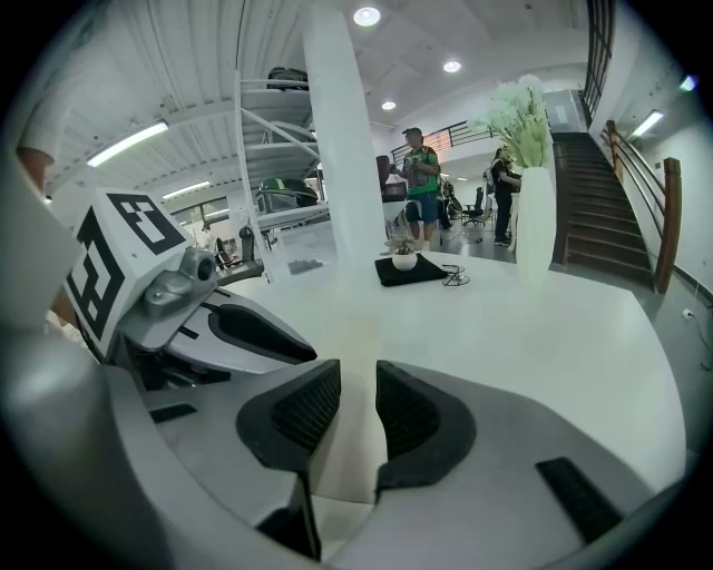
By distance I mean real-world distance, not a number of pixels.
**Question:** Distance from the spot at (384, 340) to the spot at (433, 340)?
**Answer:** 5.9 centimeters

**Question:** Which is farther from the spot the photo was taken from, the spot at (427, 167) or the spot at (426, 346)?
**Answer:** the spot at (427, 167)

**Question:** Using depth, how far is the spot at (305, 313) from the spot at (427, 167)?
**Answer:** 216.4 centimeters

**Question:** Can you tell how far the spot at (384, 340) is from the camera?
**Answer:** 20.1 centimeters

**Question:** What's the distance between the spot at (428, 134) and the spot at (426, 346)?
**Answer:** 762.8 centimeters

